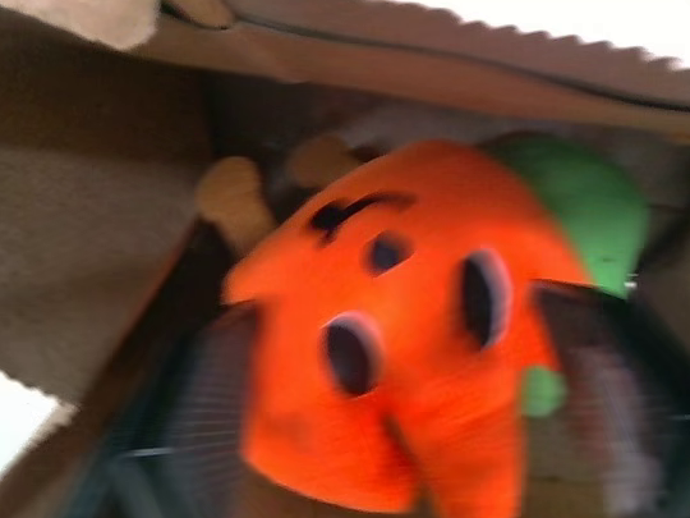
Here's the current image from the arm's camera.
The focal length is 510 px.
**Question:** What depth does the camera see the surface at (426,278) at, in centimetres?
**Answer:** 11.7 cm.

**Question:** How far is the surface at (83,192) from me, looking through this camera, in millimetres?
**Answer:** 144 mm.

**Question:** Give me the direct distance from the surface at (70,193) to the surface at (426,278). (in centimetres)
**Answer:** 10.0 cm.

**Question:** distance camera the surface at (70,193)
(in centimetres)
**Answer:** 14.0 cm.

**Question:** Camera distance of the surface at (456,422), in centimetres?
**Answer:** 10.5 cm.

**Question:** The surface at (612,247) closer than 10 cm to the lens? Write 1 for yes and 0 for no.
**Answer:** 0

